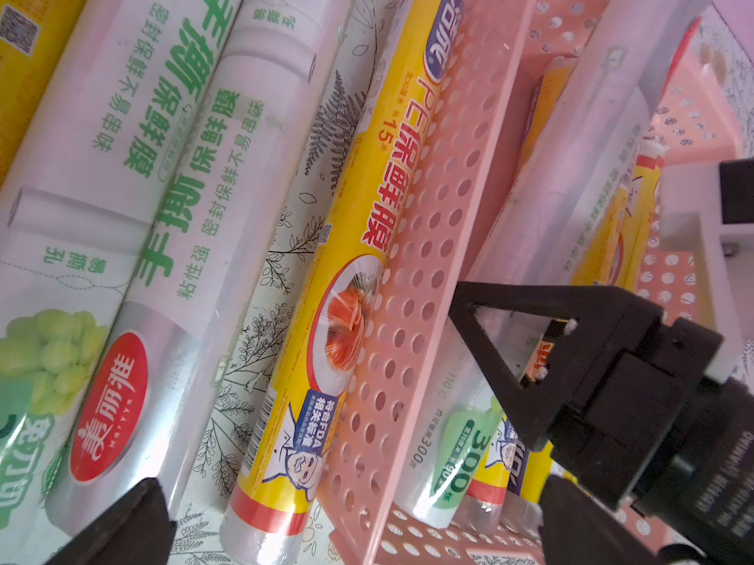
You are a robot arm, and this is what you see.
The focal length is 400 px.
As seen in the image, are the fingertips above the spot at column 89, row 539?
yes

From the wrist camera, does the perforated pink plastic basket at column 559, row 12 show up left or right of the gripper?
right

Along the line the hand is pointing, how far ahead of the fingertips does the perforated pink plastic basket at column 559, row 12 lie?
around 249 millimeters

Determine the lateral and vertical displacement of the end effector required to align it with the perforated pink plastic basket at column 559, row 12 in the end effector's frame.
right: 133 millimeters and up: 107 millimeters

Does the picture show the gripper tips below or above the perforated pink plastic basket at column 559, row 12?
below

